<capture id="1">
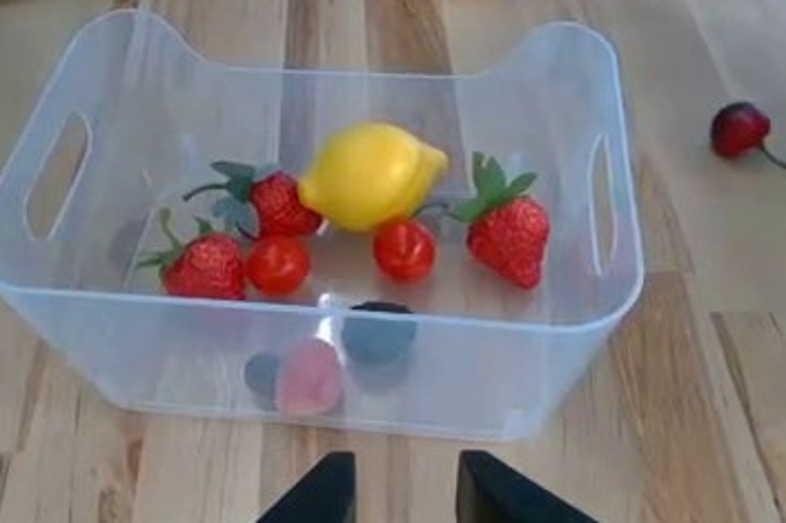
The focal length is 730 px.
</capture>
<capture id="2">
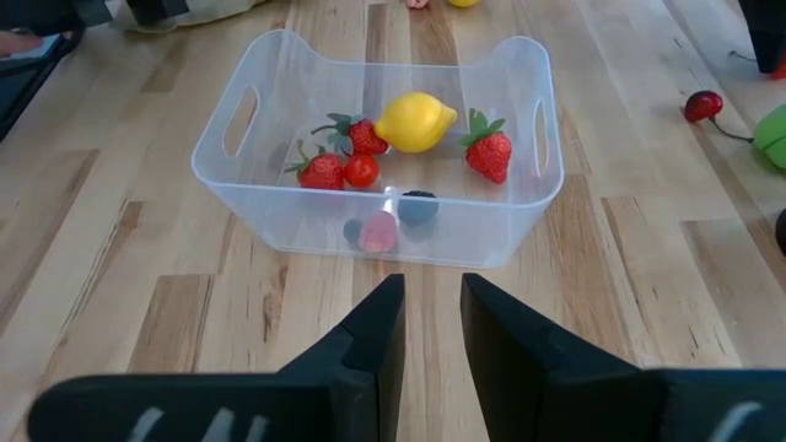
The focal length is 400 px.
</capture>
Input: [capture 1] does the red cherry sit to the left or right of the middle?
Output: right
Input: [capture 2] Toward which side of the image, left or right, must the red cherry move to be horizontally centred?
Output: left
